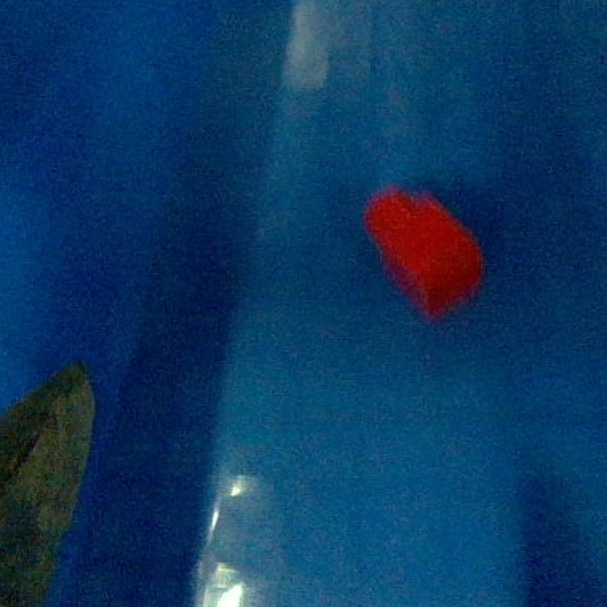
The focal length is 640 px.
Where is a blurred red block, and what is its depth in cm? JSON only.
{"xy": [424, 249], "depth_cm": 28.8}
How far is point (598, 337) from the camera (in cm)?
28.5
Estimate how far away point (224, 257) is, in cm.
36.1
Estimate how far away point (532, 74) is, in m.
0.38
